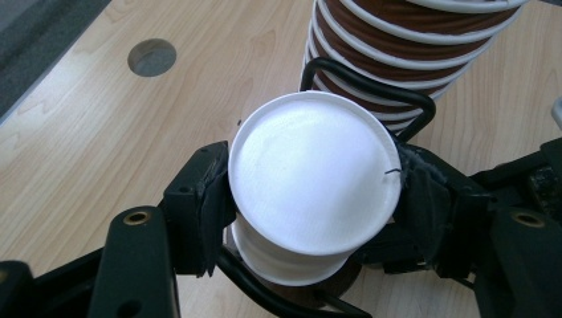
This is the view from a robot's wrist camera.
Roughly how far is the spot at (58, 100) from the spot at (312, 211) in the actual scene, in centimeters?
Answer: 30.3
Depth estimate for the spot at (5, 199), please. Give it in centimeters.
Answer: 23.8
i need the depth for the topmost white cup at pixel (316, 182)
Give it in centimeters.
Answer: 8.5
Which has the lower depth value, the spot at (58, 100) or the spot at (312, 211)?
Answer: spot at (312, 211)
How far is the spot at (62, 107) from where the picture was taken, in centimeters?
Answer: 27.2
